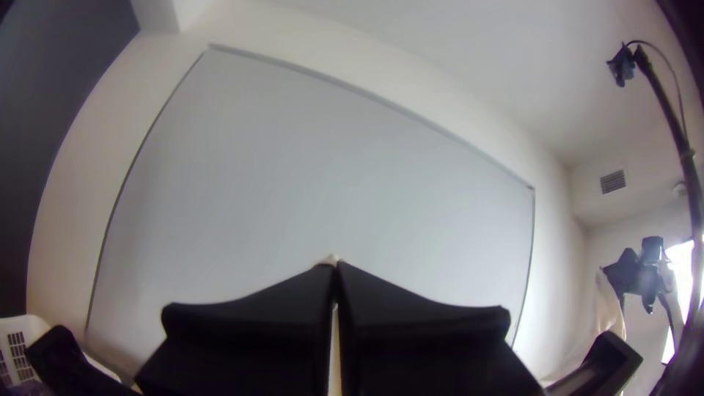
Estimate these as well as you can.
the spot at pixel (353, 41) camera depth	108 centimetres
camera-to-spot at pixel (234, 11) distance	100 centimetres
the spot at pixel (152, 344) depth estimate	60 centimetres
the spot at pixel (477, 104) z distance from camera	118 centimetres
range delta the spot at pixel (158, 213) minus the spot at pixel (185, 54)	-16 centimetres
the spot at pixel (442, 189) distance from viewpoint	99 centimetres
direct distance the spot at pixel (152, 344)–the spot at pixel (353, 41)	156 centimetres
